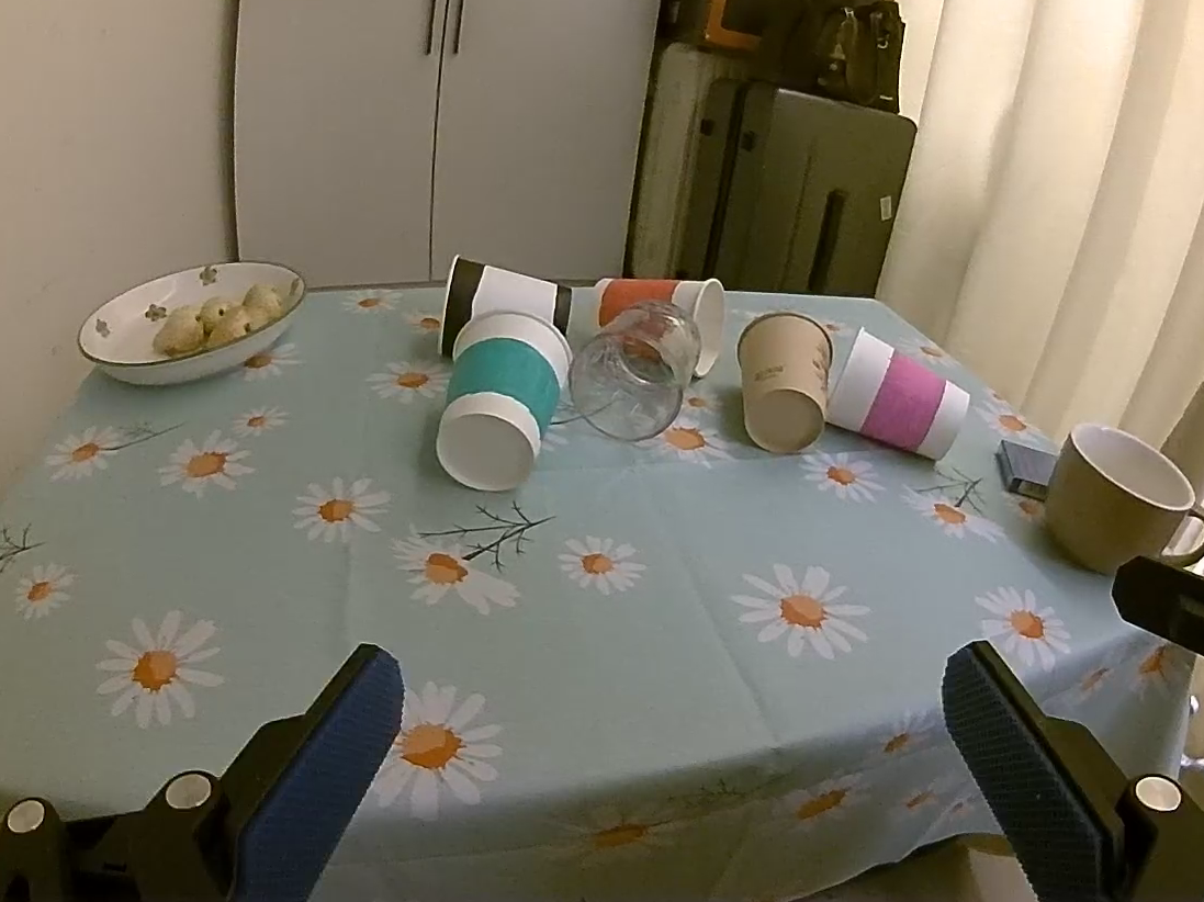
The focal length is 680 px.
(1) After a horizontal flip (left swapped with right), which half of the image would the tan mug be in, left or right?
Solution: left
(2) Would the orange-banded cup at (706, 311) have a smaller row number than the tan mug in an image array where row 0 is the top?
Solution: yes
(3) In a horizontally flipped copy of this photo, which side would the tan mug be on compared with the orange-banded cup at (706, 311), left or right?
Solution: left
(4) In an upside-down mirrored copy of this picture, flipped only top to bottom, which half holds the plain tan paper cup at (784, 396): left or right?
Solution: right
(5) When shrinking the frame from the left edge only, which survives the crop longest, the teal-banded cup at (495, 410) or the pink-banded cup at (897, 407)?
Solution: the pink-banded cup
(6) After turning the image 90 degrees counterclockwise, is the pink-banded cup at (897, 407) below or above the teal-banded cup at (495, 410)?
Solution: above
